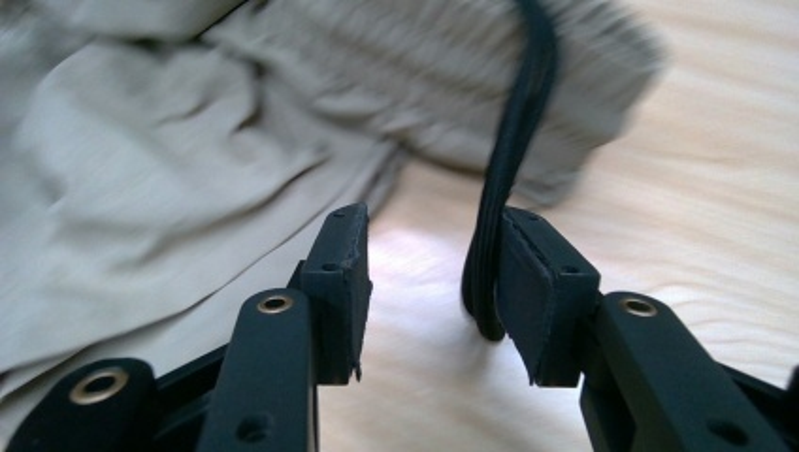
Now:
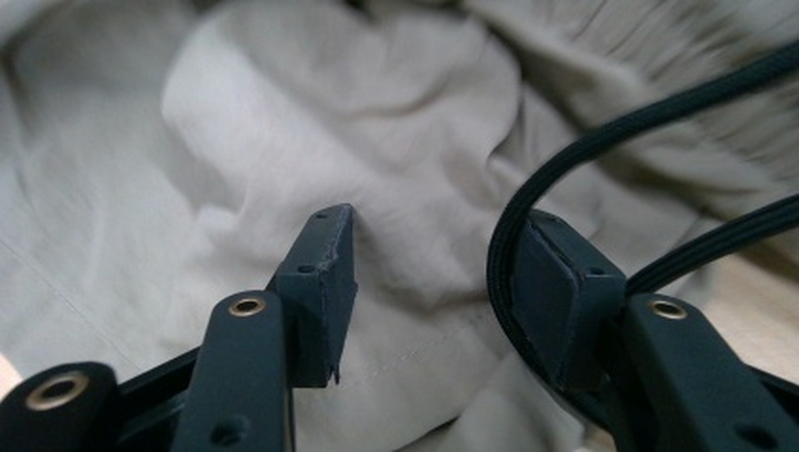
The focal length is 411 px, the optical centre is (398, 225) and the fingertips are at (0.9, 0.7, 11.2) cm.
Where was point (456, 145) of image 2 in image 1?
[219, 131]
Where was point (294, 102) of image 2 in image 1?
[110, 123]
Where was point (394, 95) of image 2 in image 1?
[180, 105]
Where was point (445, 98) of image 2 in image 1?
[213, 102]
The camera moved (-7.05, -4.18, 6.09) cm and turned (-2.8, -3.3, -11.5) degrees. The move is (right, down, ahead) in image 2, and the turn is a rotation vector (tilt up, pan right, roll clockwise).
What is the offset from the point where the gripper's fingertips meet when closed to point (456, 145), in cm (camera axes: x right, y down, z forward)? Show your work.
In image 1: (219, 131)
Lens distortion: small
Without the rotation = (219, 131) rotated by (2.8, 3.3, 11.5) degrees = (268, 81)
Parallax in x = 268 - 456 = -188 px
Pixels from centre = 268 - 398 = -130 px
Depth = (focal length * move right - pixels from centre * move ahead) / parallax = (411 * (-7.05) - (-130) * 6.09) / (-188) = (-2897.55 - (-791.7)) / (-188) = -2105.85 / (-188) = 11.2 cm
Right of the camera = (x - centre x) * depth / focal length = (456 - 398) * 11.2 / 411 = 1.6 cm
Down from the camera = (y - centre y) * depth / focal length = (145 - 225) * 11.2 / 411 = -2.2 cm
Offset = (right, down, depth) - fingertips = (1.6, -2.2, 11.2) - (0.9, 0.7, 11.2) = (0.7, -2.9, 0.0) cm
Between the fingers? no
